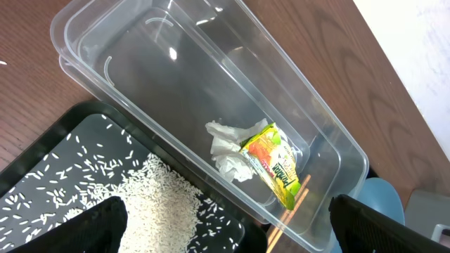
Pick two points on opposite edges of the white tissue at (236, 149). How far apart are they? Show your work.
Actual size ≈ 6.3 cm
Edges: (236, 127), (238, 179)
Apparent size = √((238 - 236)² + (179 - 127)²) = 52 px
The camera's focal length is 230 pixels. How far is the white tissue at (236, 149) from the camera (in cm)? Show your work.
Depth = focal length × actual size / apparent size = 230 × 6.3 / 52 = 27.9 cm
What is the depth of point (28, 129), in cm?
21.3
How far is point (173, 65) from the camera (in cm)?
27.1
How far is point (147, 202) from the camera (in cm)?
25.8
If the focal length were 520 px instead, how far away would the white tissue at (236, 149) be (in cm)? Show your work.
Depth = focal length × actual size / apparent size = 520 × 6.3 / 52 = 63.0 cm
